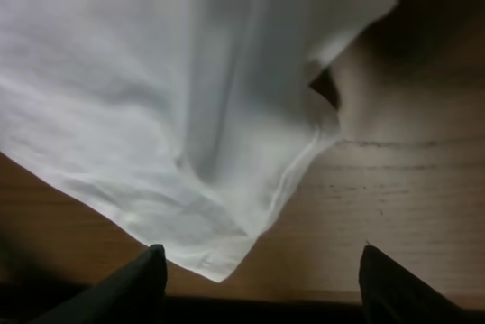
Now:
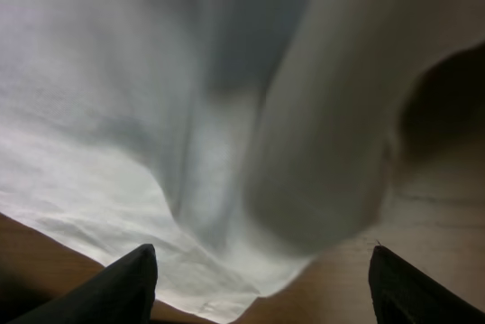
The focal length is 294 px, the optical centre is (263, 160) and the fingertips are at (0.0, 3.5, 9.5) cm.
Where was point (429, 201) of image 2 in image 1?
[375, 146]
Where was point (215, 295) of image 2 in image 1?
[211, 242]
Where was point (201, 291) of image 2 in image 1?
[199, 240]
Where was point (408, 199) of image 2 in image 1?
[359, 144]
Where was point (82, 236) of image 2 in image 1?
[100, 195]
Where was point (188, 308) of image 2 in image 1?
[188, 264]
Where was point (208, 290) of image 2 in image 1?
[205, 238]
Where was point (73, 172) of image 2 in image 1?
[97, 134]
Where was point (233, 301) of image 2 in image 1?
[227, 257]
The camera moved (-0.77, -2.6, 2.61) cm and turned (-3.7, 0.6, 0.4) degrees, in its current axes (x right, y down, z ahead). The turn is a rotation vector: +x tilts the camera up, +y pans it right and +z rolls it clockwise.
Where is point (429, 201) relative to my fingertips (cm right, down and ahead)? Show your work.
Match in image 1: (375, 146)
Lens distortion: small
Without the rotation = (375, 146) rotated by (3.7, -0.6, -0.4) degrees = (372, 126)
Shift in y = 126 - 201 = -75 px
Pixels from centre = 126 - 160 = -34 px
Depth = (focal length * move down - pixels from centre * move ahead) / shift = (294 * (-2.6) - (-34) * 2.61) / (-75) = (-764.4 - (-88.74)) / (-75) = -675.66 / (-75) = 9.0 cm
Right of the camera = (x - centre x) * depth / focal length = (429 - 263) * 9.0 / 294 = 5.1 cm
Down from the camera = (y - centre y) * depth / focal length = (201 - 160) * 9.0 / 294 = 1.3 cm
From the fingertips = (right, down, depth) - fingertips = (5.1, 1.3, 9.0) - (0.0, 3.5, 9.5) = (5.1, -2.2, -0.5) cm
Would closing now pinch that exact spot? no
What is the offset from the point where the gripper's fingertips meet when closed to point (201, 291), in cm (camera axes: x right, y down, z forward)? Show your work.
Match in image 1: (199, 240)
Lens distortion: small
Without the rotation = (199, 240) rotated by (3.7, -0.6, -0.4) degrees = (197, 221)
Shift in y = 221 - 291 = -70 px
Pixels from centre = 221 - 160 = 61 px
Depth = (focal length * move down - pixels from centre * move ahead) / shift = (294 * (-2.6) - 61 * 2.61) / (-70) = (-764.4 - 159.21) / (-70) = -923.61 / (-70) = 13.2 cm
Right of the camera = (x - centre x) * depth / focal length = (201 - 263) * 13.2 / 294 = -2.8 cm
Down from the camera = (y - centre y) * depth / focal length = (291 - 160) * 13.2 / 294 = 5.9 cm
From the fingertips = (right, down, depth) - fingertips = (-2.8, 5.9, 13.2) - (0.0, 3.5, 9.5) = (-2.8, 2.4, 3.7) cm
Would closing now pinch that exact spot? no
